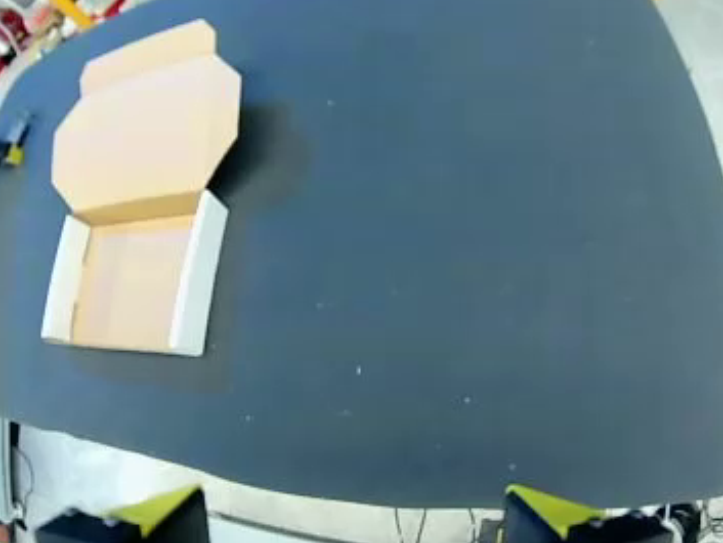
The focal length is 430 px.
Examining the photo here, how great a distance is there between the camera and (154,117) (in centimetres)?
37.0

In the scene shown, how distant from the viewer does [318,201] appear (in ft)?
1.24

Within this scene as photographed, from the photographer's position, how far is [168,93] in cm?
36.7

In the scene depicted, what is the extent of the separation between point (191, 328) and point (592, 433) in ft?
1.11

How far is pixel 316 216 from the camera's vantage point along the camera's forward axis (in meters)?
0.38

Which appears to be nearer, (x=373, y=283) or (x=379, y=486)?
(x=379, y=486)

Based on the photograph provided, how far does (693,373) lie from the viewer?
0.27 metres

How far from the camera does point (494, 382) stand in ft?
1.00

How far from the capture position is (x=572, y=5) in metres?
0.40

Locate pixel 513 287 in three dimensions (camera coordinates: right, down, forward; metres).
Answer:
(0.119, 0.011, 0.322)

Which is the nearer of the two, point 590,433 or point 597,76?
point 590,433

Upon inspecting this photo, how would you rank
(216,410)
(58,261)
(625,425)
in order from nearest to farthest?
(625,425), (216,410), (58,261)

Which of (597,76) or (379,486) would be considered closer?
(379,486)

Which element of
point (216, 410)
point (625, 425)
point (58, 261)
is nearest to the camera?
point (625, 425)

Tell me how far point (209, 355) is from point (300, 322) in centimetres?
9.0

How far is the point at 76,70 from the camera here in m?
0.58

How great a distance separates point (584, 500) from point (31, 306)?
25.35 inches

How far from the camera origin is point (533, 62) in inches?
15.04

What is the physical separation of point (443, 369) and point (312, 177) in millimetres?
207

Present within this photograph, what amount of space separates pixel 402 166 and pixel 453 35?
182 mm

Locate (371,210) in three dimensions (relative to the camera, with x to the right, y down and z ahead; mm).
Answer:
(9, -53, 366)

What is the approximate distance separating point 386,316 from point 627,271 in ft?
0.68

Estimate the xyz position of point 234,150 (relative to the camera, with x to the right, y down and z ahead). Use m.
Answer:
(-0.129, -0.128, 0.420)
